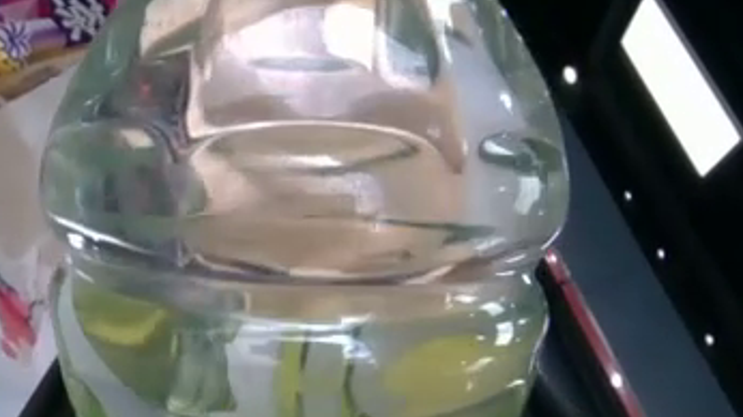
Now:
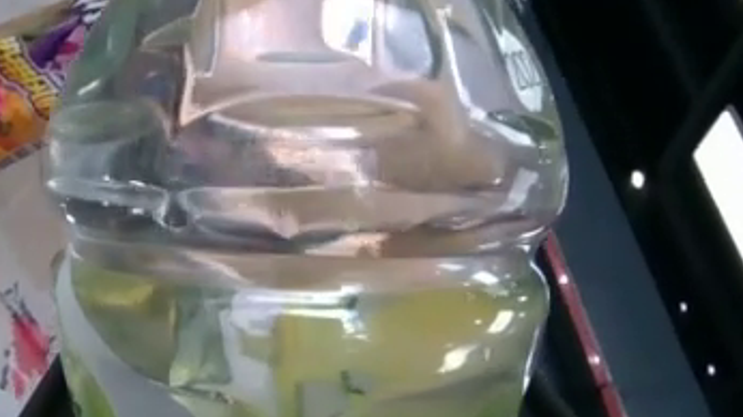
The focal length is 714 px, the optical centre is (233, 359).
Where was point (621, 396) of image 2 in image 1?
[581, 291]
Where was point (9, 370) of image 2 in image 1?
out of view
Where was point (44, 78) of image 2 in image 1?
out of view
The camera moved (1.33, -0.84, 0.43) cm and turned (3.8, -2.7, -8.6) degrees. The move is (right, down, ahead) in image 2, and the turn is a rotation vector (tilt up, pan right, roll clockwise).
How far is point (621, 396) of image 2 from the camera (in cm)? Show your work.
Match in image 1: (581, 291)
Lens distortion: small
Without the rotation = (581, 291) rotated by (-3.8, 2.7, 8.6) degrees = (626, 394)
Shift in x = 626 - 621 = 5 px, too small to triangulate
Estimated depth ≈ 265.2 cm
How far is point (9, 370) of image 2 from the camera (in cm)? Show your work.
Match in image 1: out of view, so can't triangulate
Estimated depth ≈ 39.3 cm
